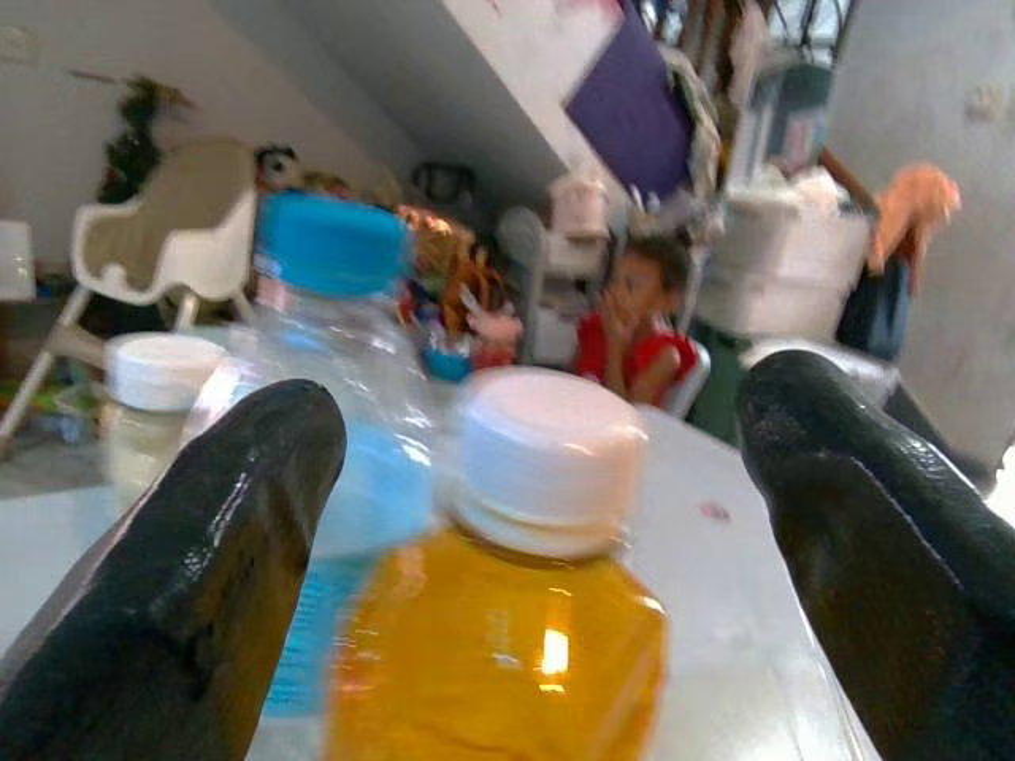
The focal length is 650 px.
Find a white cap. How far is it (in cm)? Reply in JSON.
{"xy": [551, 443], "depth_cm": 8.8}
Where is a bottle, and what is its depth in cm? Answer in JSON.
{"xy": [333, 257], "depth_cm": 15.1}
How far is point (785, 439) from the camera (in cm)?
8.5
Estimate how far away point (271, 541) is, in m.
0.073
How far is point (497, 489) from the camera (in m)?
0.096
